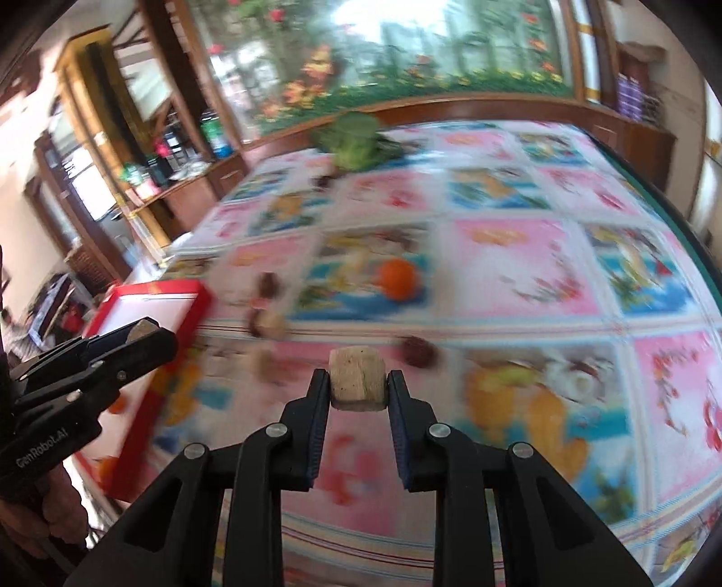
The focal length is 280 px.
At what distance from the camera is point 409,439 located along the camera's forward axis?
2.99 inches

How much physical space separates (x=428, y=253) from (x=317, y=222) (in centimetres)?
15.9

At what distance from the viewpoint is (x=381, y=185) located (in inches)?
14.18

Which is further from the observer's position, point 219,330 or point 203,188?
point 203,188

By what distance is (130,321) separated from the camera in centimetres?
30.8

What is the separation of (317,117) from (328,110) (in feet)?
0.21

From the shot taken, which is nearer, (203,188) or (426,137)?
(426,137)

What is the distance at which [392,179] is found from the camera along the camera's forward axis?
36.6cm

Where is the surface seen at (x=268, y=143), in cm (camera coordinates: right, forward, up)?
(-45.8, 119.8, 82.8)

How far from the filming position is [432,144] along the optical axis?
424 millimetres

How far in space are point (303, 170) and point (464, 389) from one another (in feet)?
1.66

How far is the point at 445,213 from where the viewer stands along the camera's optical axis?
0.912 ft

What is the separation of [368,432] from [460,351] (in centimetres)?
7.8

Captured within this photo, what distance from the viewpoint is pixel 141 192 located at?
1.37m

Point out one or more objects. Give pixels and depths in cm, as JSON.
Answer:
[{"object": "dark red date", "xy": [418, 351], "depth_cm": 16.9}, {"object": "leafy green vegetable", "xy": [357, 142], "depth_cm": 38.6}, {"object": "red box", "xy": [154, 311], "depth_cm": 30.6}]

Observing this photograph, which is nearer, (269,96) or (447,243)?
(447,243)

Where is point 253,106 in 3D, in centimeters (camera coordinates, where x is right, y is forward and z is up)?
(-54.9, 111.2, 104.7)

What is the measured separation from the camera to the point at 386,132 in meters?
0.52
